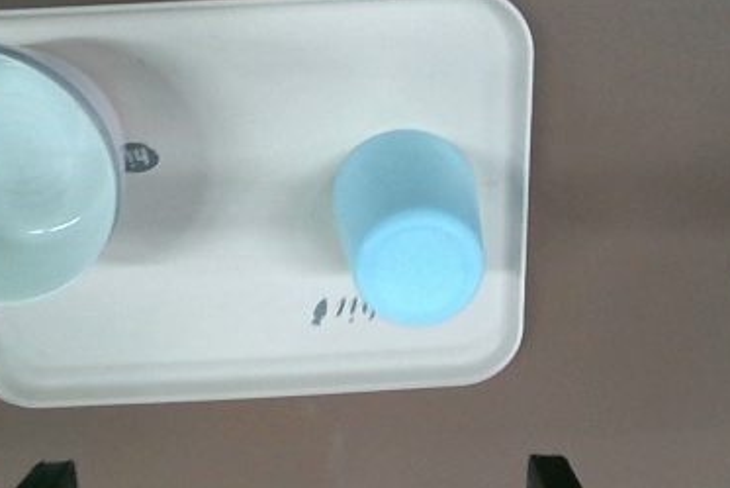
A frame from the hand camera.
Width-wise, the light blue cup at (402, 196) comes in at 0.061 m.
From where the picture was taken, the light blue cup at (402, 196) is about 0.327 m away.
